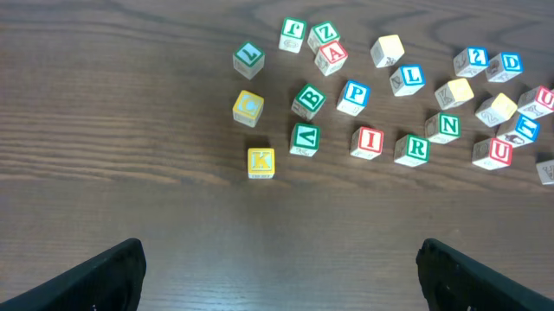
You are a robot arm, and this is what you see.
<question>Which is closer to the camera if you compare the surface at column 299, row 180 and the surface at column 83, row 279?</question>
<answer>the surface at column 83, row 279</answer>
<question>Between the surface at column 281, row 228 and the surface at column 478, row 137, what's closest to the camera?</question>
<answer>the surface at column 281, row 228</answer>
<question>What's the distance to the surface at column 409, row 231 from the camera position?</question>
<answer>around 35.0 centimeters</answer>
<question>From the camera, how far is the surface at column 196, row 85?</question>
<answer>around 36.8 centimeters</answer>
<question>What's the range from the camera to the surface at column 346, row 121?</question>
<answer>around 37.9 centimeters</answer>
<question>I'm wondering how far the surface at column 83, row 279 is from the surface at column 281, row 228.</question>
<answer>around 27.7 centimeters</answer>
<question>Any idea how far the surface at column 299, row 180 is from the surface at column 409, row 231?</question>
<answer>around 15.1 centimeters</answer>
